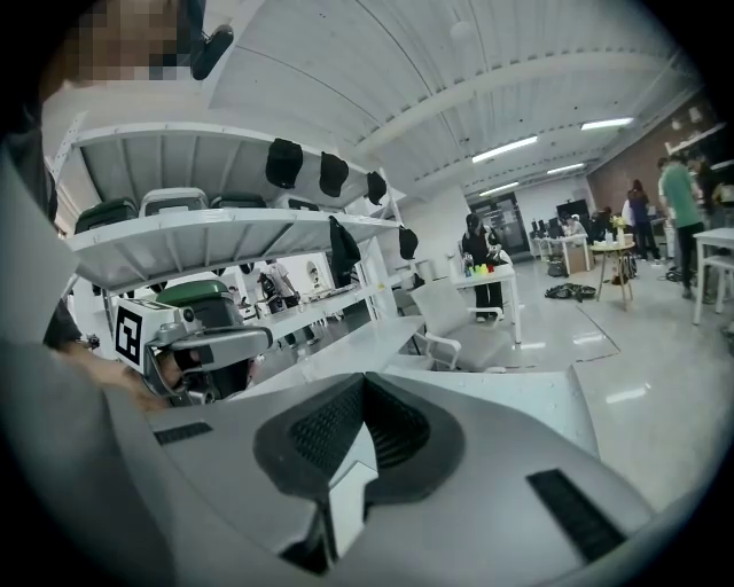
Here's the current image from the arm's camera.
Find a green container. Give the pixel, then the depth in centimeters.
(208, 292), 47.0cm
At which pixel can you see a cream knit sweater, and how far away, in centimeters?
I can't tell, because I don't see any cream knit sweater.
